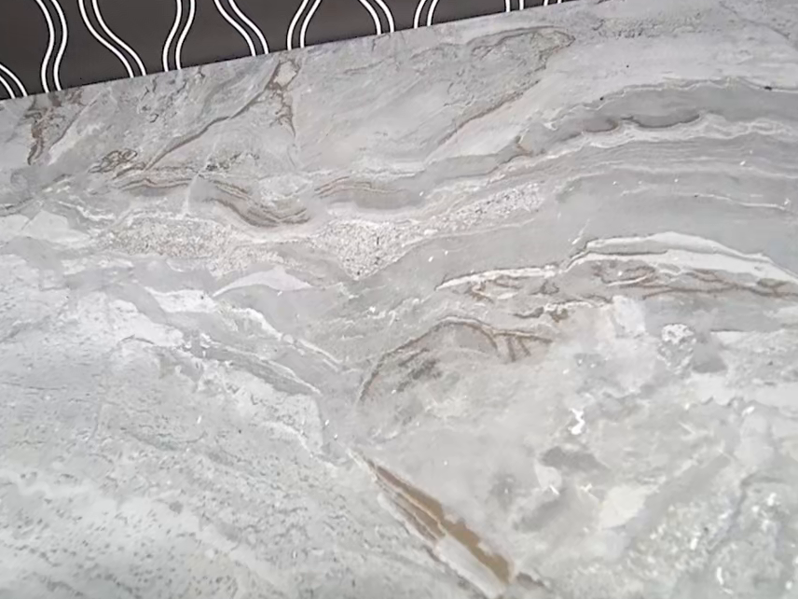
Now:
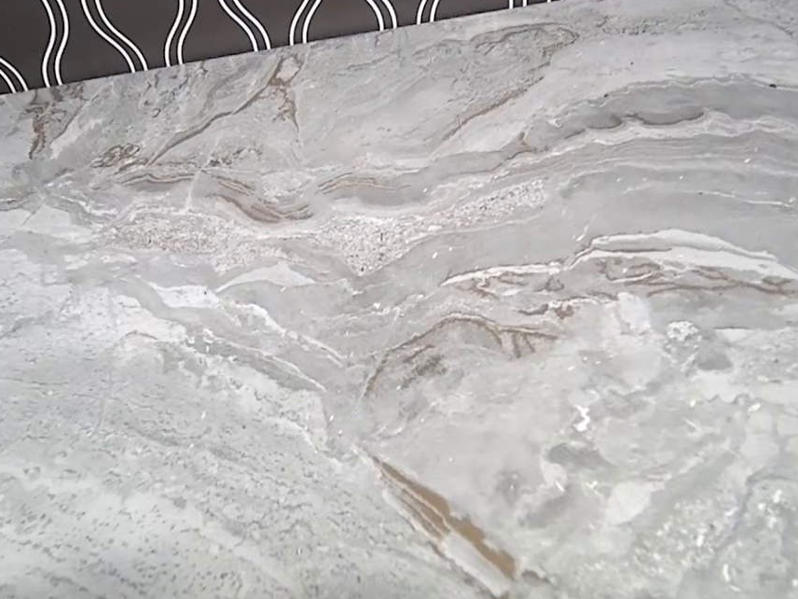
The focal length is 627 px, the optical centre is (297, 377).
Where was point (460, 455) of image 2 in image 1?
[455, 459]
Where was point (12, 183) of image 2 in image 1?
[10, 188]
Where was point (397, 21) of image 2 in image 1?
[394, 26]
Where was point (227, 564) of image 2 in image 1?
[222, 569]
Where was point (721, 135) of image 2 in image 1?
[716, 138]
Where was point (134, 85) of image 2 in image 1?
[132, 90]
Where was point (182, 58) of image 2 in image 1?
[180, 63]
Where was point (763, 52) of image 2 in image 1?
[758, 55]
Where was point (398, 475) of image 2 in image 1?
[393, 479]
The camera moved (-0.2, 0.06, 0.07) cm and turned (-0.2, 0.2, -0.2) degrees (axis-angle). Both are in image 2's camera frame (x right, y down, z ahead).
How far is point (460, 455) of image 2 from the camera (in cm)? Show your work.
Match in image 1: (455, 459)
Lens distortion: small
With the camera's turn undone = (455, 459) rotated by (0.2, -0.2, 0.2) degrees = (452, 457)
Disparity in x = 452 - 460 = -8 px, too small to triangulate
Depth by eye ~ 18.5 cm
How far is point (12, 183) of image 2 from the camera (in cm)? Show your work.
Match in image 1: (10, 188)
Lens distortion: small, but non-square pixels can throw off triangulation
Depth by eye ~ 31.3 cm
